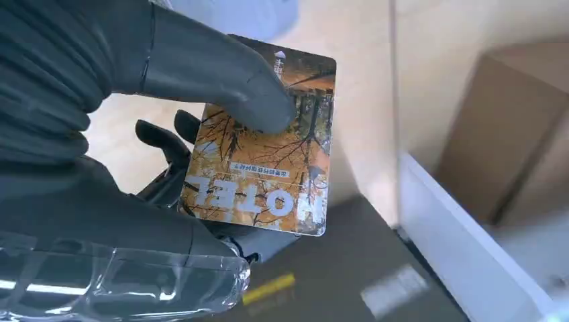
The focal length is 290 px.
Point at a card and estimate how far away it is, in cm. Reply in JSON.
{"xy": [255, 184], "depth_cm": 11.3}
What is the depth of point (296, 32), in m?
0.269
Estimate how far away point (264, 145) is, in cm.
11.9
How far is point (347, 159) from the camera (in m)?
0.423
